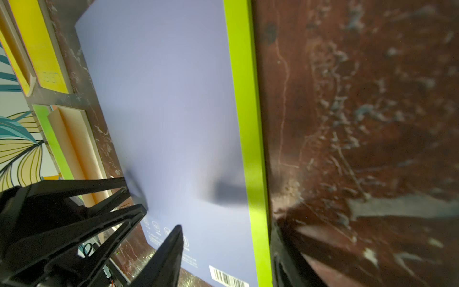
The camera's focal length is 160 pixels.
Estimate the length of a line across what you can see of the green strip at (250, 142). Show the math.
True size ≈ 1.1 cm
Edge pixels: (241, 144), (262, 141)
Size in pixels = sqrt((262 - 241)^2 + (144 - 141)^2) = 21 px
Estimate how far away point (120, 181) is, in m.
0.170
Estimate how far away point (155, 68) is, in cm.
9.9
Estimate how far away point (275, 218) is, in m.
0.092
